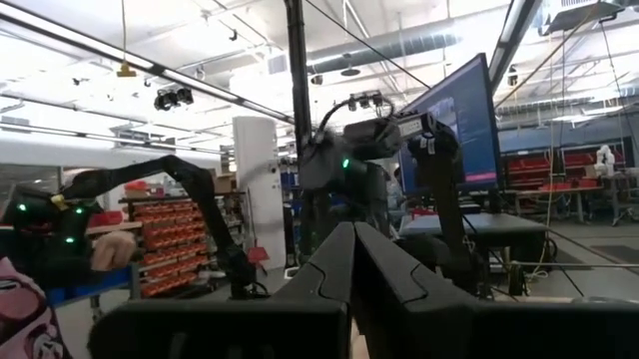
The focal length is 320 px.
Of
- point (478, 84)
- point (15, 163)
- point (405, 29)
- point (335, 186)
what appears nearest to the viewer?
point (335, 186)

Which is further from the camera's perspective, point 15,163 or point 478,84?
point 15,163

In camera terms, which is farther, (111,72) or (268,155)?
(268,155)

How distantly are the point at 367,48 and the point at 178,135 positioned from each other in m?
3.565

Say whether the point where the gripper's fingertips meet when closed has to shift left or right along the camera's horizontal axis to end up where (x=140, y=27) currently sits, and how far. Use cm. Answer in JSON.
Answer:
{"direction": "left", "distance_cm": 173.4}

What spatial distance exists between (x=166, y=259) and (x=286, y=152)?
2483mm

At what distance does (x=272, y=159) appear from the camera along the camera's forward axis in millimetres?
4813

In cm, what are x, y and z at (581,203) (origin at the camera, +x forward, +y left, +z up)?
(476.4, -384.3, -32.7)

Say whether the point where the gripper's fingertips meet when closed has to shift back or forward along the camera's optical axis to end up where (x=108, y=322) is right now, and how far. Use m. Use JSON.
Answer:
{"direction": "back", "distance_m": 0.076}

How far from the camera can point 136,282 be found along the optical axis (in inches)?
108.72

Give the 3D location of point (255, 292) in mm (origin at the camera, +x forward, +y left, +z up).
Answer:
(1013, 215, -348)

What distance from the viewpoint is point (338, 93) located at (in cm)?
470.6

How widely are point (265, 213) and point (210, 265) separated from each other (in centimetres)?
116.2

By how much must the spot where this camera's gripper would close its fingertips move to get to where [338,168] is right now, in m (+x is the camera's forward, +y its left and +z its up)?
(0.260, -0.007, 0.034)

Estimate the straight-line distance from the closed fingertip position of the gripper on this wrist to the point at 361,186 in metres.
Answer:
0.299

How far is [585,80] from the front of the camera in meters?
4.493

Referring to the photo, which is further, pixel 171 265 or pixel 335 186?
pixel 171 265

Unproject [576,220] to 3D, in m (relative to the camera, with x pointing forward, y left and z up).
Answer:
(4.846, -3.833, -0.590)

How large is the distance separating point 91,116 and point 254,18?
309.3 centimetres

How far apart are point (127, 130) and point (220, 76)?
80.80 inches

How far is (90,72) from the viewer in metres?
3.664

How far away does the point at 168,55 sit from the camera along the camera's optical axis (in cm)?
347.1

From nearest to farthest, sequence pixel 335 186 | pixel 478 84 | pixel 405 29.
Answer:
pixel 335 186 < pixel 478 84 < pixel 405 29

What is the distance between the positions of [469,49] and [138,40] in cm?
350.0

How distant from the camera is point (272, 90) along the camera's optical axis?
422.9 centimetres

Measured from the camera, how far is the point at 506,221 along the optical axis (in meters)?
1.253

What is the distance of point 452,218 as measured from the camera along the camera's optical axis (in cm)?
67.8
